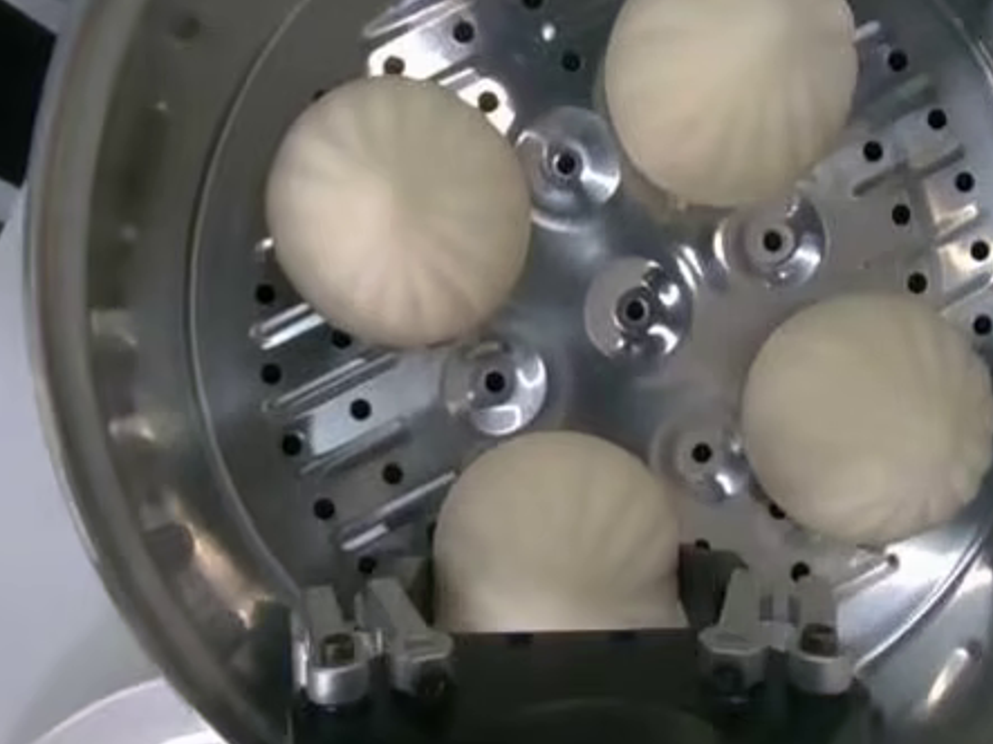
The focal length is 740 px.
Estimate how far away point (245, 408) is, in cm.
23.0
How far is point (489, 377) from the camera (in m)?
0.24
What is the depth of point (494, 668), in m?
0.15
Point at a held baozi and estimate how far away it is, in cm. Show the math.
Pixel: (557, 532)
Opposite edges: (435, 534), (677, 529)
Span in pixels = sqrt((677 - 435)^2 + (534 - 529)^2) = 242 px
Physical span ≈ 7.8 cm
Depth = focal length * physical span / span in pixels = 740 * 7.8 / 242 = 23.9 cm
